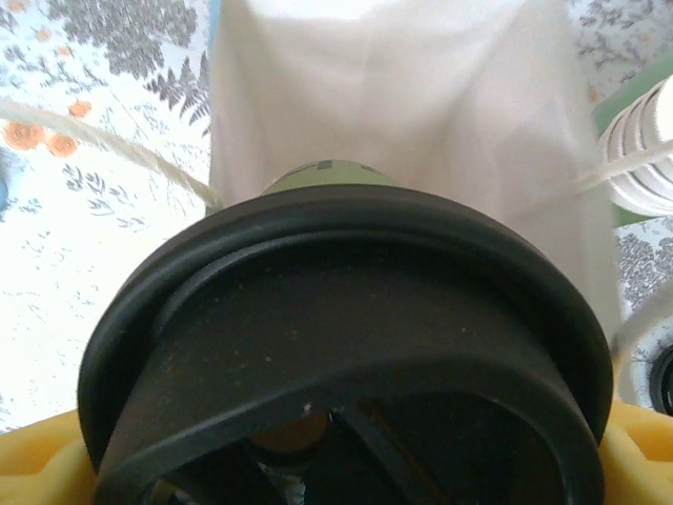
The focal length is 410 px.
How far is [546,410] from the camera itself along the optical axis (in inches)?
2.01

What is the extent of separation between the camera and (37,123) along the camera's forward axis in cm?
39.5

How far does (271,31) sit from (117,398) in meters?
0.139

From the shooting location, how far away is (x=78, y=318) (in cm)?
36.1

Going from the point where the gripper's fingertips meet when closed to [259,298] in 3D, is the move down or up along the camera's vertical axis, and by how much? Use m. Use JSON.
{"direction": "up", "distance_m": 0.029}

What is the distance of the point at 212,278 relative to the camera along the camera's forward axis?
6.4 cm

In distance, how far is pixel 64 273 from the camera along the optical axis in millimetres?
368

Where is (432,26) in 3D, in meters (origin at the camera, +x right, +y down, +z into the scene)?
(0.036, -0.087, 0.157)

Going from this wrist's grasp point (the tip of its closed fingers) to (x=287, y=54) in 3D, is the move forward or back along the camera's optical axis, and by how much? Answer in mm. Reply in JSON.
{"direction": "forward", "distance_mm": 69}

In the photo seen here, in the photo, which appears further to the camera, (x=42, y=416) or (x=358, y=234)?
(x=42, y=416)

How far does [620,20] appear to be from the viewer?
440 millimetres

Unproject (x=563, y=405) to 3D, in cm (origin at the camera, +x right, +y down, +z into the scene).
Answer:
(2.8, 1.9, 5.1)

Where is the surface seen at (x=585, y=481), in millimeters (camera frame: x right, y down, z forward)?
(36, 33, 59)

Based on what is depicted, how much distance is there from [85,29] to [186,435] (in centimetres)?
50.9

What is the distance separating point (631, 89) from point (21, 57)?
579 millimetres

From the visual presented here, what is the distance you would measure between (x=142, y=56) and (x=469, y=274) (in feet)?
1.516

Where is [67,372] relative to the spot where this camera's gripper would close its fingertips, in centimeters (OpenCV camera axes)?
(-23.7, 6.9, 25.9)

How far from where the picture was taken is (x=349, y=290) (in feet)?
0.175

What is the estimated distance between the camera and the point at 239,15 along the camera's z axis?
148mm

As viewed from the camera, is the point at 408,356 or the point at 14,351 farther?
the point at 14,351

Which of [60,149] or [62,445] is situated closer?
[62,445]

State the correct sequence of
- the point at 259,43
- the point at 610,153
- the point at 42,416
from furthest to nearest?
the point at 42,416 → the point at 610,153 → the point at 259,43

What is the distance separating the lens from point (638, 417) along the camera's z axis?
73 mm

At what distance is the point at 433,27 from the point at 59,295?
0.376 m

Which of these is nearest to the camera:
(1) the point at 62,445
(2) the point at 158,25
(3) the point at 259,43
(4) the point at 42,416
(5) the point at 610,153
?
(1) the point at 62,445

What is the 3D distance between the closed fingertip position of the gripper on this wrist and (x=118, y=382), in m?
0.048

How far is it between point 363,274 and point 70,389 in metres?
0.394
